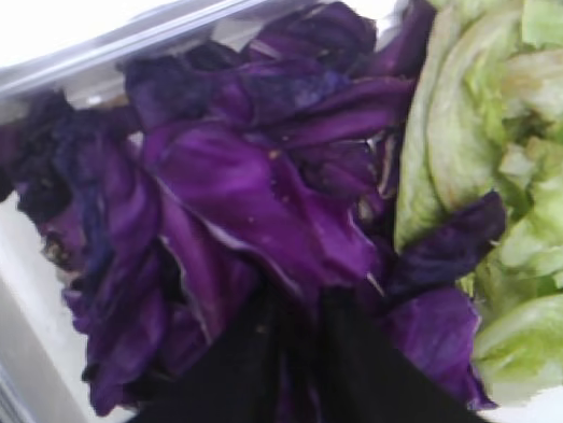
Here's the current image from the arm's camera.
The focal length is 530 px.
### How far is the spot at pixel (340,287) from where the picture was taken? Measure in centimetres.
11.6 cm, roughly.

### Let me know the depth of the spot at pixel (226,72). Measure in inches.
It's about 4.6 in away.

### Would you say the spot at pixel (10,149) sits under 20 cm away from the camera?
yes

